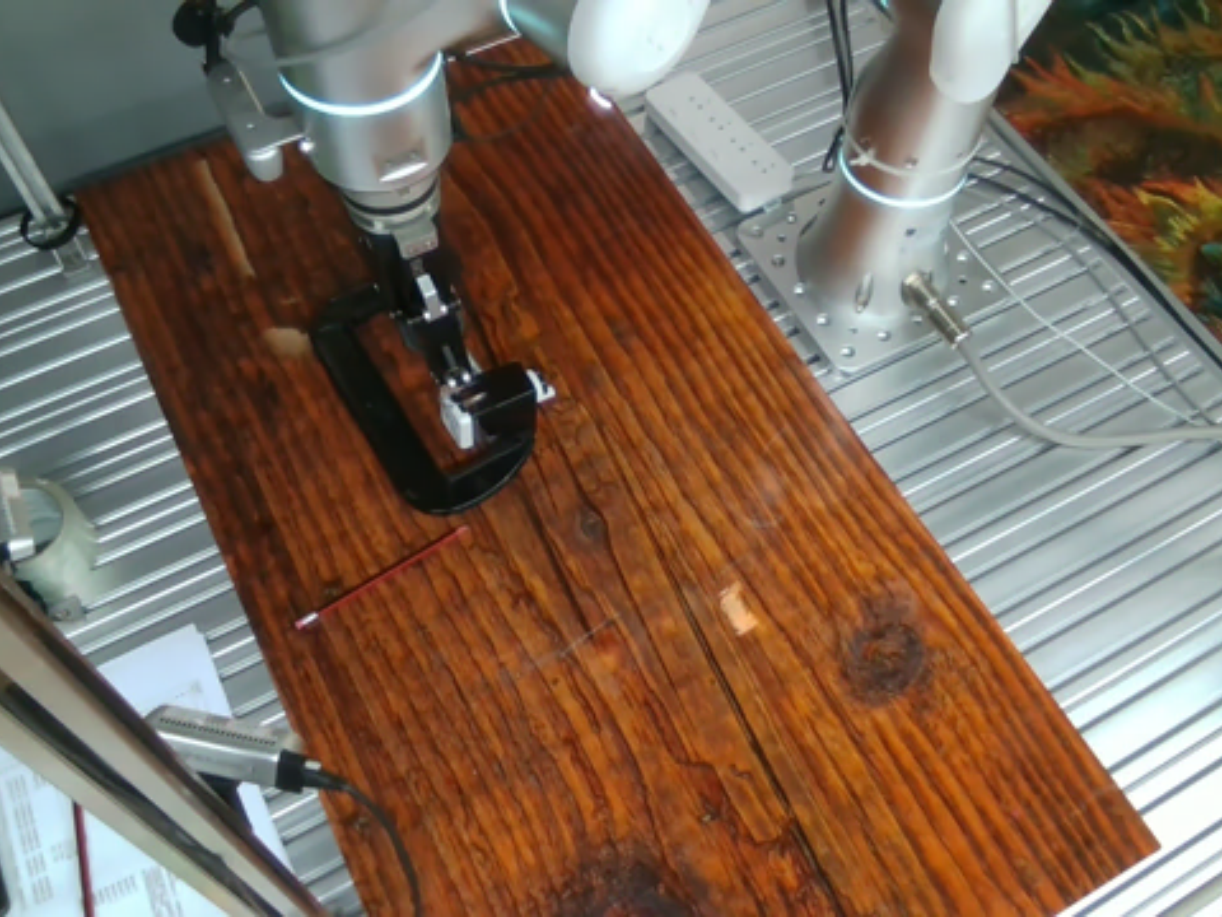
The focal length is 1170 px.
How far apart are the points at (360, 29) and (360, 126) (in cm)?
7.2
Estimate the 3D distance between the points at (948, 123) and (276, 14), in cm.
60.1
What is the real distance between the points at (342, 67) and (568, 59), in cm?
13.2
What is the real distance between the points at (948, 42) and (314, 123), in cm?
50.6
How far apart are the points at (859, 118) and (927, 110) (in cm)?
7.7
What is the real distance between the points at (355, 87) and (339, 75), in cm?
1.2
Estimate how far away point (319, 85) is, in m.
0.692
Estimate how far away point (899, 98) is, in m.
1.013
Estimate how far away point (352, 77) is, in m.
0.685
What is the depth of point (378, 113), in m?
0.716
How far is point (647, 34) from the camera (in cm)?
65.8
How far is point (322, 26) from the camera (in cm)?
65.3
